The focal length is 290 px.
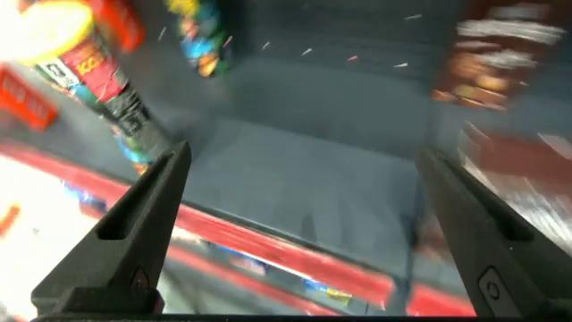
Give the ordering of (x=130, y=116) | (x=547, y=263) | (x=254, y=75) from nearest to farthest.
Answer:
(x=547, y=263)
(x=130, y=116)
(x=254, y=75)

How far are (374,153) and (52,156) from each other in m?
0.48

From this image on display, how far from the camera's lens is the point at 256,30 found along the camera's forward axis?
1.591ft

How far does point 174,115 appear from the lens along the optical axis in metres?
0.46

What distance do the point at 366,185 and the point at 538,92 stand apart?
0.29m

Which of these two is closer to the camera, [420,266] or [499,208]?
[499,208]

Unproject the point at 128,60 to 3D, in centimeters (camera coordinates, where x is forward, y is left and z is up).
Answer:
(55.1, 29.5, 19.0)

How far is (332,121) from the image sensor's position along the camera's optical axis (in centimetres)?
41.6

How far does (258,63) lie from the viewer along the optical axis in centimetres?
49.8

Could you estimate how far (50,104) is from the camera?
0.48m

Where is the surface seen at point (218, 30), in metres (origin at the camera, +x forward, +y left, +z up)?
(0.446, 0.100, 0.198)

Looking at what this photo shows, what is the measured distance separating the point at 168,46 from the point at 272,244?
435 millimetres

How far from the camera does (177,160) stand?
0.11 m

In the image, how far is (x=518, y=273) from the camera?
2.73 inches

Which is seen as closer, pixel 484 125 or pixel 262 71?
pixel 484 125

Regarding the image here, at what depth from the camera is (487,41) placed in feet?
1.08

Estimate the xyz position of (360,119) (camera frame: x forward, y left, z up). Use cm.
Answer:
(41.4, -10.8, 5.8)

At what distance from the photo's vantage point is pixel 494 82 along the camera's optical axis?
0.37m

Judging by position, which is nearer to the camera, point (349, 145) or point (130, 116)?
point (130, 116)

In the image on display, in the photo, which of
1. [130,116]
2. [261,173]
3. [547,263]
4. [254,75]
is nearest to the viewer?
[547,263]

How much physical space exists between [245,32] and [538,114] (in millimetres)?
448

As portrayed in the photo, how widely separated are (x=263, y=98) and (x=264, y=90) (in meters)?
0.02

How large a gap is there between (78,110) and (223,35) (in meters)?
0.28
